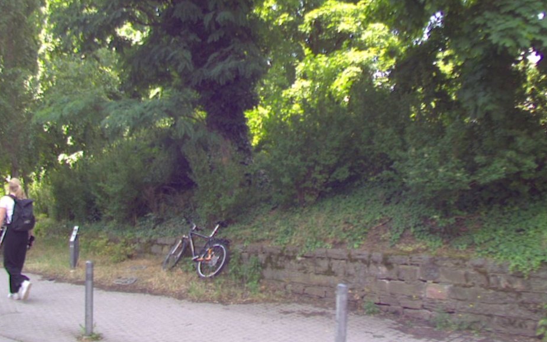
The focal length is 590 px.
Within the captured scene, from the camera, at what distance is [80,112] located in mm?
9608

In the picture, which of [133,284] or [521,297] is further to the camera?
[133,284]

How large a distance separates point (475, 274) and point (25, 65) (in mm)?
13788

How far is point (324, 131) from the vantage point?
9782 millimetres

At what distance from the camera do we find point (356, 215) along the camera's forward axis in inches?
351

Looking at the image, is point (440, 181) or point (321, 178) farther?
point (321, 178)

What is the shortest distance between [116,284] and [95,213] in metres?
5.92

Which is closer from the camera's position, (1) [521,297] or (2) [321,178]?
(1) [521,297]

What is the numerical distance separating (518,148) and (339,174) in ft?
9.47

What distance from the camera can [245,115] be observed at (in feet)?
38.6

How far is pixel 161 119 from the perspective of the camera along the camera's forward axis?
9.86 m

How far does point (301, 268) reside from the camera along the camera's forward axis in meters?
8.44

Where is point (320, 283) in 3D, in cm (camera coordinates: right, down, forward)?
(64, 151, 817)

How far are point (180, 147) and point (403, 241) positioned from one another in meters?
6.45

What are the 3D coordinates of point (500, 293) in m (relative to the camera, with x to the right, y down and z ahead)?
(2.40, 1.27, 6.47)

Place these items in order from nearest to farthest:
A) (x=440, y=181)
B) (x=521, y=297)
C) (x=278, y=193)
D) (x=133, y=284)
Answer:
(x=521, y=297) → (x=440, y=181) → (x=133, y=284) → (x=278, y=193)

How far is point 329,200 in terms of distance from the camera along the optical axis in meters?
9.82

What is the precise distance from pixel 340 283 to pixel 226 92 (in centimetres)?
475

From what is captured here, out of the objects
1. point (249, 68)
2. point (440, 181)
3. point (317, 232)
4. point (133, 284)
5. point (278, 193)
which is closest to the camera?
point (440, 181)

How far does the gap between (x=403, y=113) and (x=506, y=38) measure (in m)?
3.61

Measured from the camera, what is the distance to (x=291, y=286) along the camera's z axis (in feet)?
27.9

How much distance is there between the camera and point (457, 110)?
8.19 metres

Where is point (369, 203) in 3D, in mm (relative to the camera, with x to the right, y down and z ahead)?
(1456, 488, 9170)
